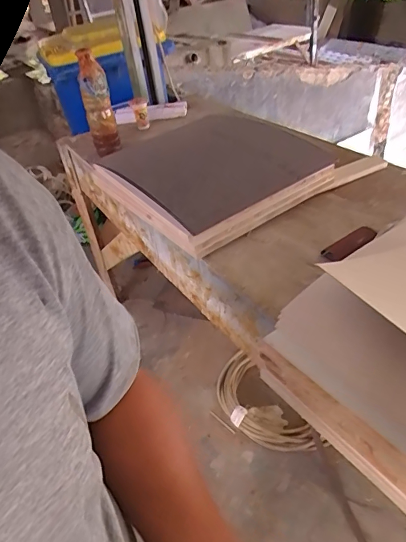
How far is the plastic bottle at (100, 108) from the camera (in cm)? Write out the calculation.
Edge pixels: (84, 47), (108, 154)
Actual size ≈ 34.3 cm
Apparent size = √((108 - 84)² + (154 - 47)²) = 110 px
Focal length ≈ 430 px
Distance = focal length × actual size / apparent size = 430 × 34.3 / 110 = 134.1 cm
